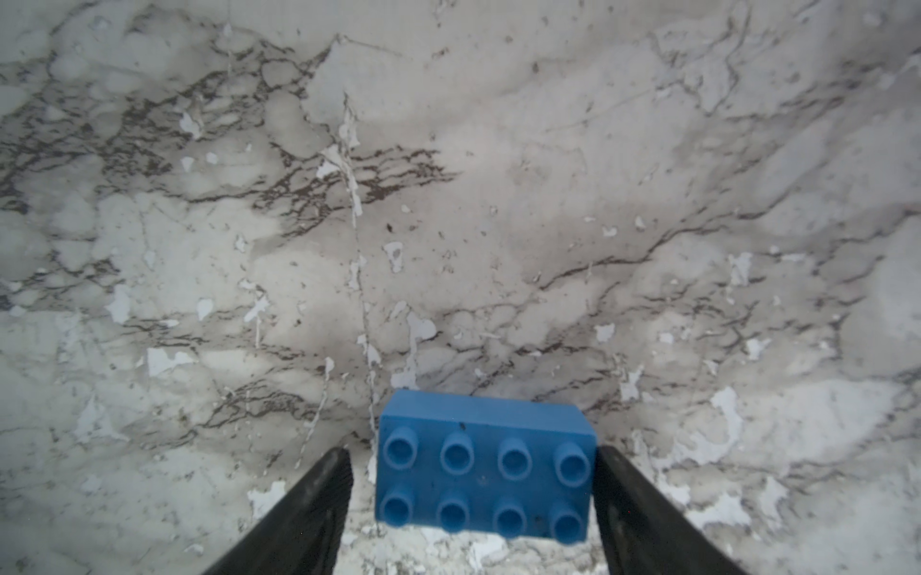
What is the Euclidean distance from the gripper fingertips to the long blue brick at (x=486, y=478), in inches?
0.3
